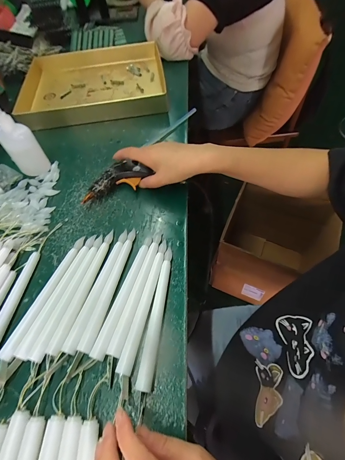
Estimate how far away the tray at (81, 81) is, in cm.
56.6
